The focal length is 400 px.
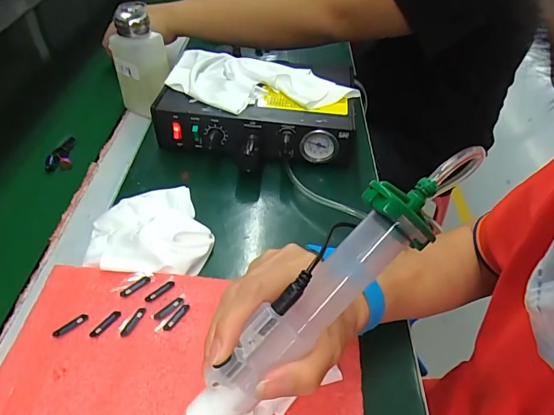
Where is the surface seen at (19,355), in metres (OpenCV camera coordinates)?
(-0.193, 0.111, 0.306)

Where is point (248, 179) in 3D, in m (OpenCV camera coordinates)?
(-0.033, -0.033, 0.467)

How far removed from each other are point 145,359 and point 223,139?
10.17 inches

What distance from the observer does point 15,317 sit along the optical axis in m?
0.34

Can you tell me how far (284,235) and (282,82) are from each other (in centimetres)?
19.7

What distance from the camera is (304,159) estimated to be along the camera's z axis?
1.580ft

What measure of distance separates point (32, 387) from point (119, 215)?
0.16 meters

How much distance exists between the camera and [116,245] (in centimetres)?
37.4

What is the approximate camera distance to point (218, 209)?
44.0 cm

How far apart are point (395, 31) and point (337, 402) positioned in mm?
497

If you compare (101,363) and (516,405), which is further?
(101,363)

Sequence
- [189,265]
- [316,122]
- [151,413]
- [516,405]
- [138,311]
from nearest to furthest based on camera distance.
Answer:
[516,405], [151,413], [138,311], [189,265], [316,122]

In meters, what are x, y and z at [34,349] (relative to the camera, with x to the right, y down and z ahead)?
(-0.183, 0.107, 0.310)

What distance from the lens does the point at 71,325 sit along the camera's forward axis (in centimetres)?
32.3

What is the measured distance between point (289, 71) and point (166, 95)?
0.15 metres

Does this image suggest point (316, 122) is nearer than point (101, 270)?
No

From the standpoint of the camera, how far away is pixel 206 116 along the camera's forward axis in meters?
0.46

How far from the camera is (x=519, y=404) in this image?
0.829 feet

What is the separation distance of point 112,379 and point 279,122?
300 millimetres

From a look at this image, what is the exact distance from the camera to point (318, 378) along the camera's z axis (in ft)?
0.67

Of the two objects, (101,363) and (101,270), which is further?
(101,270)

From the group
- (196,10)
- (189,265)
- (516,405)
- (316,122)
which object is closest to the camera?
(516,405)

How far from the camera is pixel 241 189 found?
472mm
